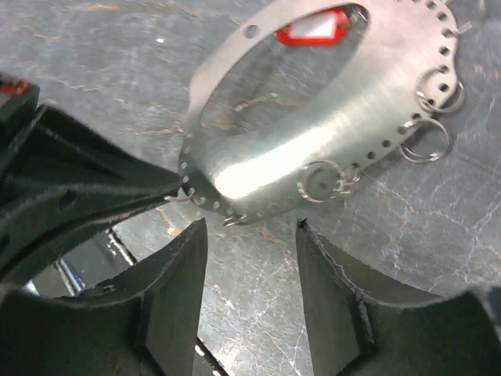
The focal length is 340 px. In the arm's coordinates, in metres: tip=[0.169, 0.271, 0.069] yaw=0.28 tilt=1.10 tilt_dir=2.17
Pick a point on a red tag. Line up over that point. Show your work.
Red tag: pixel (319, 29)
Where the gripper would land: (307, 228)
Error right in the image ≈ 0.012 m
Error up in the image ≈ 0.121 m
Image right, in the arm's axes = (cos(yaw), sin(yaw)) = (cos(0.28), sin(0.28)) = (0.961, 0.276)
Image up, in the arm's axes = (-sin(yaw), cos(yaw)) = (-0.276, 0.961)
Move = error right · image right + error up · image up = 0.012 · (0.961, 0.276) + 0.121 · (-0.276, 0.961) = (-0.022, 0.120) m
Goal = tip + move = (0.169, 0.271) + (-0.022, 0.120) = (0.147, 0.391) m
Length of the move = √((-0.022)² + 0.120²) = 0.122 m
Already lined up (within 0.02 m)? 0.122 ≥ 0.02, so no
